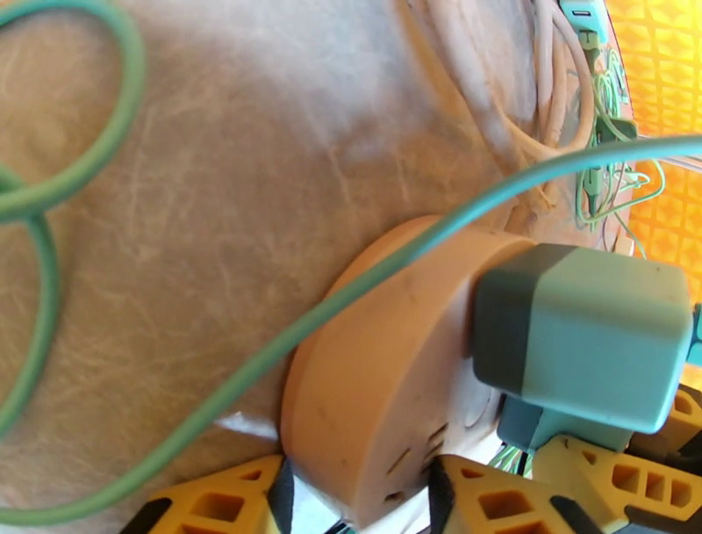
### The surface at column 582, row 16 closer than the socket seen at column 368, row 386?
no

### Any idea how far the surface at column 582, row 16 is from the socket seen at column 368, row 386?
23.0 centimetres

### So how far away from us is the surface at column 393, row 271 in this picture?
8.0 centimetres

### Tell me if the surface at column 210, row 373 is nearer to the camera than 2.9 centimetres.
no

